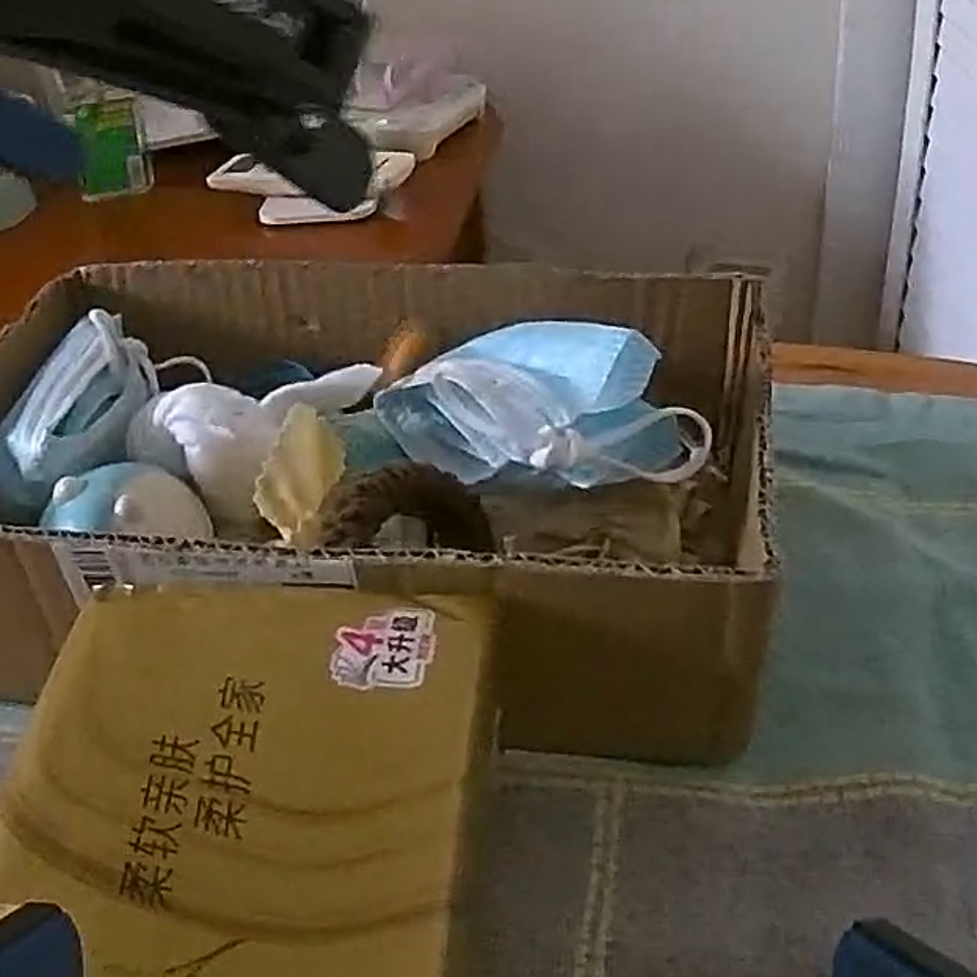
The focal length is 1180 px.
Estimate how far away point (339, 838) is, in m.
0.204
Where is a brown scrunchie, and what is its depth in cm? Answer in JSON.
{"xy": [366, 501], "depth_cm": 28.5}
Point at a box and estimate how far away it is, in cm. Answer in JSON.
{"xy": [245, 783], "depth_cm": 21.3}
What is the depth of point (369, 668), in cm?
23.4
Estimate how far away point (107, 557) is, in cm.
26.5
